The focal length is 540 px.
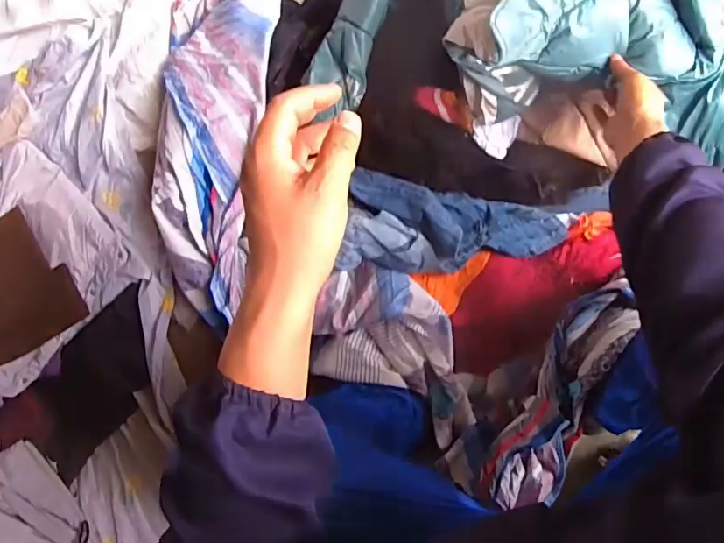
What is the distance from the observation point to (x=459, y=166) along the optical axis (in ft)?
2.450

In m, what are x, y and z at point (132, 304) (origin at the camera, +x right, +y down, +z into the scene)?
(-0.483, 0.079, 1.051)

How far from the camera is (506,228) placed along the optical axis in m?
0.804

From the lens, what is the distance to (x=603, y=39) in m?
0.530

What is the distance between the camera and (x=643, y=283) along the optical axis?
40.8 centimetres

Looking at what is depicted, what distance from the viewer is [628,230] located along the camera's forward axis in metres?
0.433

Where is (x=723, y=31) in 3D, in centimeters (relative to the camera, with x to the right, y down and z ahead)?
(45.0, -30.1, 51.5)

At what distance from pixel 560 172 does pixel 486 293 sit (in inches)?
8.76

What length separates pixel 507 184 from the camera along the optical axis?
756mm

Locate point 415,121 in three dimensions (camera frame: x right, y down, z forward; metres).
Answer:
(0.074, -0.212, 0.737)

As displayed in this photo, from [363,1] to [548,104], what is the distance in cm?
30.1

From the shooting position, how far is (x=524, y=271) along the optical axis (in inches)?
31.50

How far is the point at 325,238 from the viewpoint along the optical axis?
13.20 inches

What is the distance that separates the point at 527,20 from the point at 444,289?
46.4cm

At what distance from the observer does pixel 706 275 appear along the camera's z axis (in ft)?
1.107

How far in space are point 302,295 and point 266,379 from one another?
0.196 ft

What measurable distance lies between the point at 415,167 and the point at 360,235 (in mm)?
128
